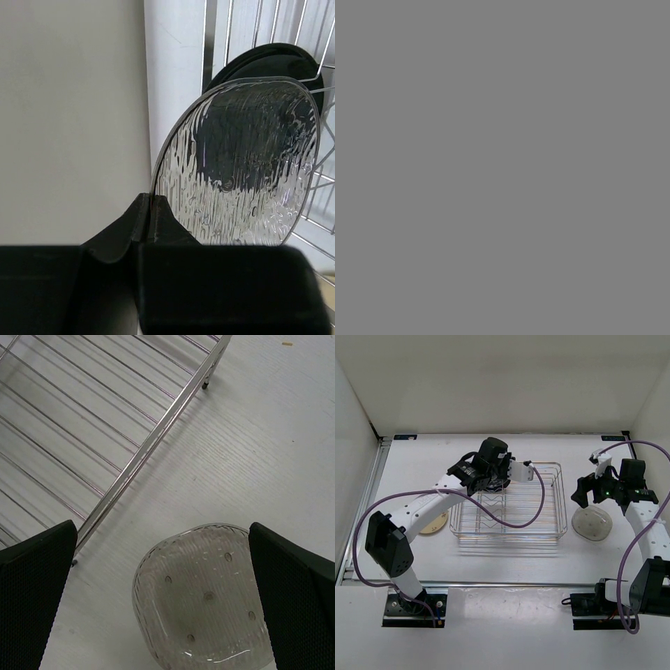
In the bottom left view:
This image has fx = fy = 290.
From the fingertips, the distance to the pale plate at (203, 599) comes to 17 centimetres.
